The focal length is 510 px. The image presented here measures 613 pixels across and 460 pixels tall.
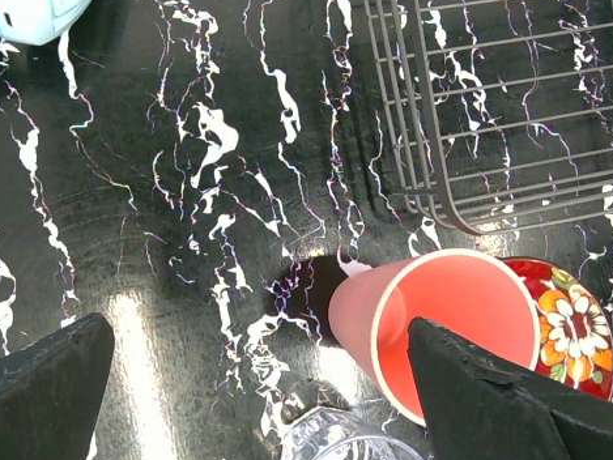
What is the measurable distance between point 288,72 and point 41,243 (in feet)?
0.680

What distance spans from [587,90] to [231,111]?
280 mm

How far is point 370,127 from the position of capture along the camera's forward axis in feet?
1.247

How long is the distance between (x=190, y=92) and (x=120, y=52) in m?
0.053

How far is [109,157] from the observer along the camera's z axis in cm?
33.9

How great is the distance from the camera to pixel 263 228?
0.358m

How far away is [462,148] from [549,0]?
0.139 meters

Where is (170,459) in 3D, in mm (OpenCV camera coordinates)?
(-93, 158, 335)

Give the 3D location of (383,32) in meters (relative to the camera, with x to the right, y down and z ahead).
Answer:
(0.055, -0.143, 0.381)

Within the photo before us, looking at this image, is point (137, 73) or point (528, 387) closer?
point (528, 387)

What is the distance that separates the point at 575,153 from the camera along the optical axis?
1.362 feet

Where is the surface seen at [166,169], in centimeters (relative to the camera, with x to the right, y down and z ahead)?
(-9.6, -4.2, 34.6)

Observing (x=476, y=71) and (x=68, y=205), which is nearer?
(x=68, y=205)

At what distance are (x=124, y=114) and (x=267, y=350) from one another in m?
0.190

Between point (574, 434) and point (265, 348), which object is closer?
point (574, 434)

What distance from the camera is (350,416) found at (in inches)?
13.53

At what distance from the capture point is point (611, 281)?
416 mm

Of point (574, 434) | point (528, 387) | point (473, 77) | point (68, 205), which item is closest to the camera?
point (574, 434)

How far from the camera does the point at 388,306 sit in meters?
0.365

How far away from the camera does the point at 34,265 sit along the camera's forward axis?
1.062ft

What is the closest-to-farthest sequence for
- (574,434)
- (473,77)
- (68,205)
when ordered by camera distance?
(574,434) < (68,205) < (473,77)

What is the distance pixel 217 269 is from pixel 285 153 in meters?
0.095

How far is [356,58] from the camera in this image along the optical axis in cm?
38.1
